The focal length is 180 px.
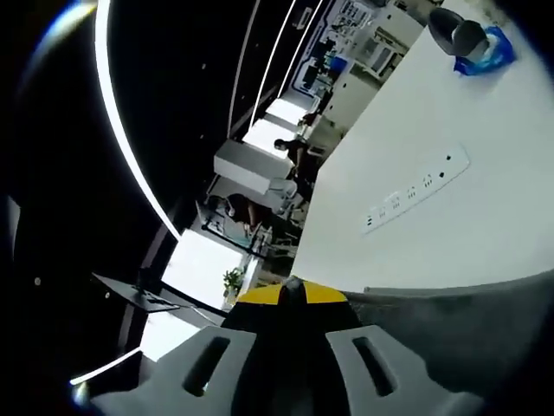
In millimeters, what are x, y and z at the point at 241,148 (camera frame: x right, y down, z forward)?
(-1161, -1345, 4442)

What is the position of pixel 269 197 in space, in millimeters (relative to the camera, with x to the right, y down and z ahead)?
(-354, -85, 3630)

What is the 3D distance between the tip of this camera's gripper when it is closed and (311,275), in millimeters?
465

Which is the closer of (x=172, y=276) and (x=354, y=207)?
(x=354, y=207)

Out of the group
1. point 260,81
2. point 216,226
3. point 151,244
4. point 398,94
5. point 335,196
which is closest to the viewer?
point 398,94

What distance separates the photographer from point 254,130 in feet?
17.594

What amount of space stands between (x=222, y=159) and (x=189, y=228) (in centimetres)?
203.9

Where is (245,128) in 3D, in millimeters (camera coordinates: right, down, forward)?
(-1282, -2216, 5181)

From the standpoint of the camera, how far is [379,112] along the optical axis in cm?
54.4

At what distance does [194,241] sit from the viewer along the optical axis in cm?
415.0

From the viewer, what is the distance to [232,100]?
3654 mm

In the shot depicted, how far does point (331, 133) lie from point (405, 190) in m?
2.804

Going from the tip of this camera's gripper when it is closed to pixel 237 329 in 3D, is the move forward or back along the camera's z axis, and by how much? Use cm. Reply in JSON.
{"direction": "back", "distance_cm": 6.9}

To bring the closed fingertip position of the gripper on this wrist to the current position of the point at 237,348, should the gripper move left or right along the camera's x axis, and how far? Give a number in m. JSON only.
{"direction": "left", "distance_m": 0.028}

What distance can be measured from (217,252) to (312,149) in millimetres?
3322

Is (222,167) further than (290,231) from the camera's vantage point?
Yes

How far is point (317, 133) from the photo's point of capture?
2826mm

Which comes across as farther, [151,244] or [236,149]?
[236,149]

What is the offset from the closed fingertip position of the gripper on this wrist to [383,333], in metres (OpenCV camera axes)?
(0.025, -0.005, -0.078)

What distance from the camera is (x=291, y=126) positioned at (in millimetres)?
5598

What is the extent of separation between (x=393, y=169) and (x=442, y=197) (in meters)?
0.179

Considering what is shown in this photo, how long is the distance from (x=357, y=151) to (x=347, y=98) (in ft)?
6.252

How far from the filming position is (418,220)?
0.793ft

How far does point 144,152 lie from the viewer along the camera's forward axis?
2.004 m

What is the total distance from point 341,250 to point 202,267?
435.0cm

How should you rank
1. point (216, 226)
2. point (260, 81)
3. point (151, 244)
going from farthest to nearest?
point (260, 81) → point (151, 244) → point (216, 226)

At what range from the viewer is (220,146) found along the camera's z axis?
4348 mm
